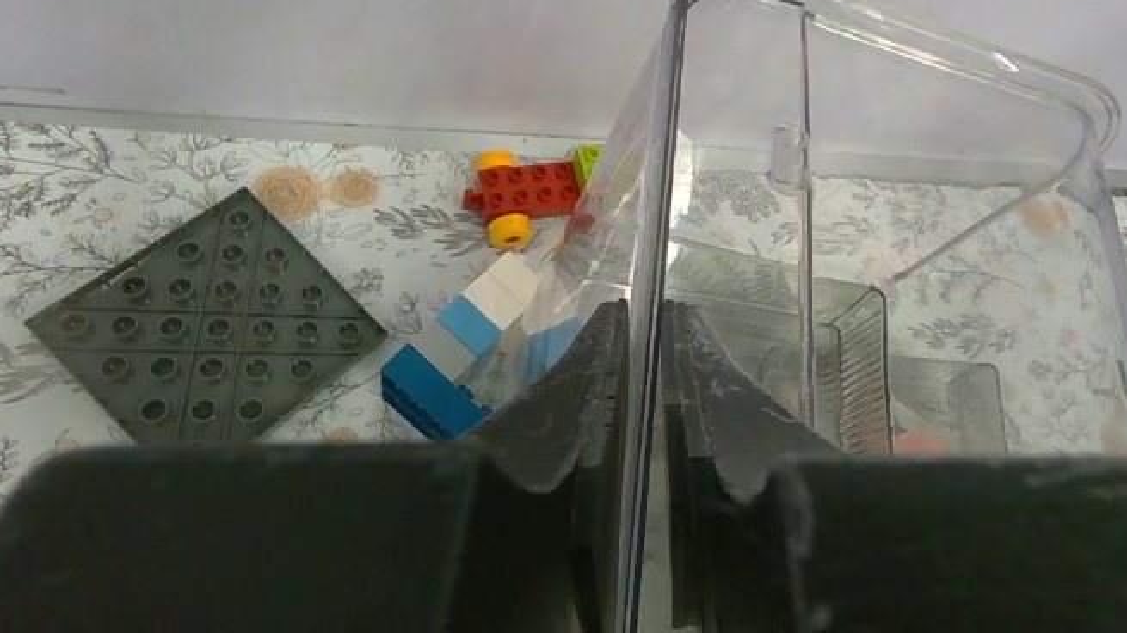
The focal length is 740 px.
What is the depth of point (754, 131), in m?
0.213
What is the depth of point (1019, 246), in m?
0.277
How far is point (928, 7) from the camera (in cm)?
46.7
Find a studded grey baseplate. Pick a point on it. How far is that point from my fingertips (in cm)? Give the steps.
Where the fingertips would meet: pixel (653, 321), depth ≈ 14.9 cm
Studded grey baseplate: pixel (217, 327), depth ≈ 41.3 cm
Forward = object depth − fingertip depth = 41.3 − 14.9 = 26.4 cm
Right of the fingertips ≈ -24.9 cm
Down from the fingertips ≈ 3.7 cm
Straight-line distance = √(forward² + right² + down²) = √(26.4² + (-24.9)² + 3.7²) = 36.5 cm
